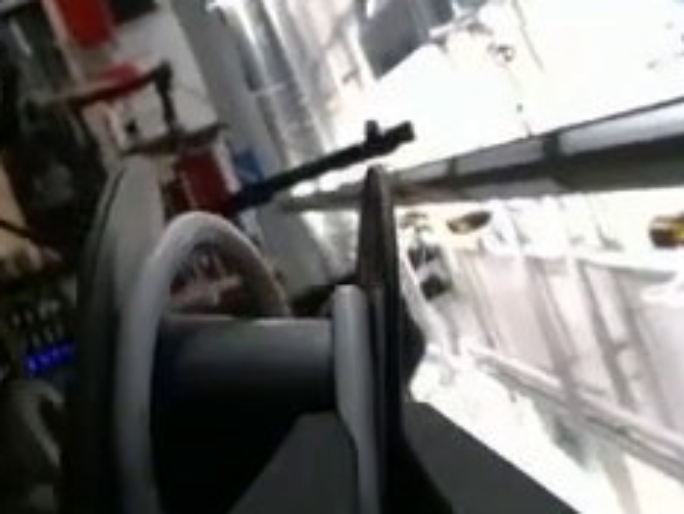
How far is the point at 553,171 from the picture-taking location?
10.379 feet

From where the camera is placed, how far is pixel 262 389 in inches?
4.59

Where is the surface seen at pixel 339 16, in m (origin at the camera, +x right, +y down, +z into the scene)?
(-0.027, -1.320, 5.265)

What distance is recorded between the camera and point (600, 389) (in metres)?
4.860

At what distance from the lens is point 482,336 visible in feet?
18.119

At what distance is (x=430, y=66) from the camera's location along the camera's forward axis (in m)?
5.140

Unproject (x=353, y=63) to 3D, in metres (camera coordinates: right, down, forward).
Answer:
(0.054, -1.065, 5.283)

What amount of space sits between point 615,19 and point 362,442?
3.701 meters

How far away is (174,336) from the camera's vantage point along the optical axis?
12.1cm

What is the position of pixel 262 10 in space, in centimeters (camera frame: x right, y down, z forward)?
(-44.4, -135.2, 523.4)

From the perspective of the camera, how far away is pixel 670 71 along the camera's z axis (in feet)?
9.134

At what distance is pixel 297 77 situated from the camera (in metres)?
5.257

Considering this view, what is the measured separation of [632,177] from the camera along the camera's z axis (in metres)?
2.660
